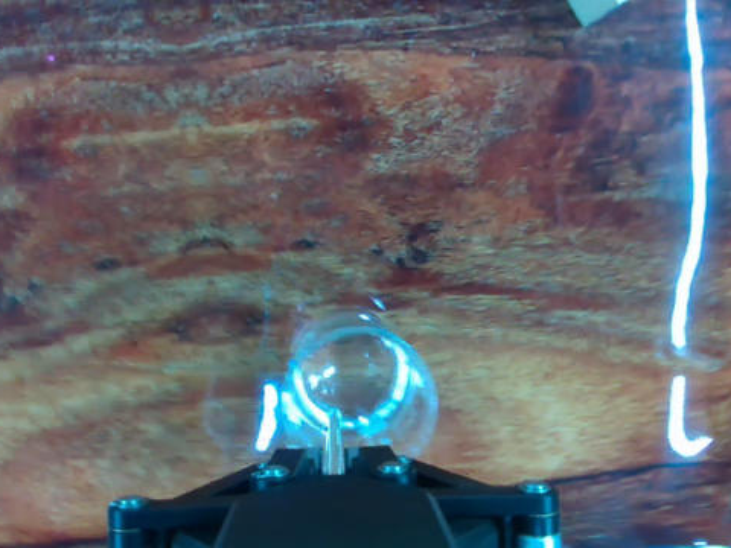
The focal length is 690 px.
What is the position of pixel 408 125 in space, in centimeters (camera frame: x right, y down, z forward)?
(3.3, -11.3, 52.6)

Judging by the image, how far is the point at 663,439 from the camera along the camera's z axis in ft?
1.842

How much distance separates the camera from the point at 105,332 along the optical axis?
1.703 ft

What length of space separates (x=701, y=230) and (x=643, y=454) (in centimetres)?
18.3

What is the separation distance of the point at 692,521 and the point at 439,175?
0.347 metres

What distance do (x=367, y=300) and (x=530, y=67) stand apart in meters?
0.215

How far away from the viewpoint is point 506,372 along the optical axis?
547 mm

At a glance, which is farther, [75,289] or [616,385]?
[616,385]

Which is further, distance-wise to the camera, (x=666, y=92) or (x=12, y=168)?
(x=666, y=92)

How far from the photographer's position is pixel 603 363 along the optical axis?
0.553 meters

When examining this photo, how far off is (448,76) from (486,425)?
27.2 cm

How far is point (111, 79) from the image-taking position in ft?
1.655

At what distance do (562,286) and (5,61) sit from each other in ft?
1.481

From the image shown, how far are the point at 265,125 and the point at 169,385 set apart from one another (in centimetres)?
21.3

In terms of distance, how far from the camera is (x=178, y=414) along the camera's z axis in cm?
52.9

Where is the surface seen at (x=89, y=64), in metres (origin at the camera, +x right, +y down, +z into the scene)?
(-0.203, -0.154, 0.502)

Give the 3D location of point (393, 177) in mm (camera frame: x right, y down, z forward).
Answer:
(21, -74, 528)

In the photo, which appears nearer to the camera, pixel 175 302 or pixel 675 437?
pixel 175 302

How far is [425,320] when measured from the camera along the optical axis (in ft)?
1.768

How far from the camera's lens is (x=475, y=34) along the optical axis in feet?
1.722

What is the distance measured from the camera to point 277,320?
529 millimetres
